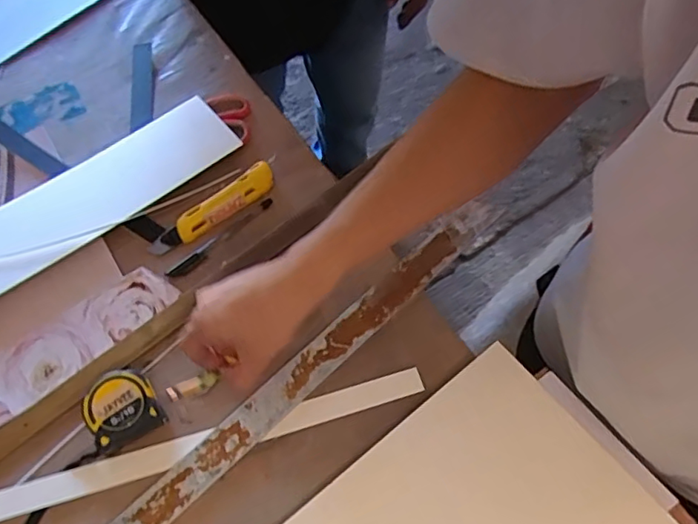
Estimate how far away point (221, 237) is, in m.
0.629
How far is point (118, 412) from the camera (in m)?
0.527
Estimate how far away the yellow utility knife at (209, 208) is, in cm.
63.1
